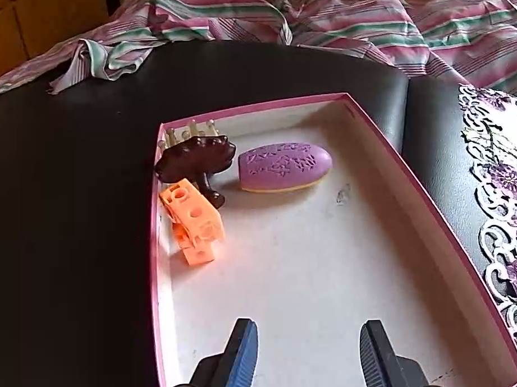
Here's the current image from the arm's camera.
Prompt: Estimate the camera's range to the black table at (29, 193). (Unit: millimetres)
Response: It's 282 millimetres away.

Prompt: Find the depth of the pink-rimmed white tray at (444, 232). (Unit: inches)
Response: About 8.8 inches from the camera.

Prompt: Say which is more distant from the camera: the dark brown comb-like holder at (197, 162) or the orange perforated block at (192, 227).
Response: The dark brown comb-like holder sits farther back.

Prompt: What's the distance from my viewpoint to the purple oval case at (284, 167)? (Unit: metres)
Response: Its depth is about 0.262 metres.

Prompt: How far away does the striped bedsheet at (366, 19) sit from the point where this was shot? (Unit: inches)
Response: Estimated at 22.9 inches.

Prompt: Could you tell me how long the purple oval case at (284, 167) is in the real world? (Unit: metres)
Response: close to 0.074 metres

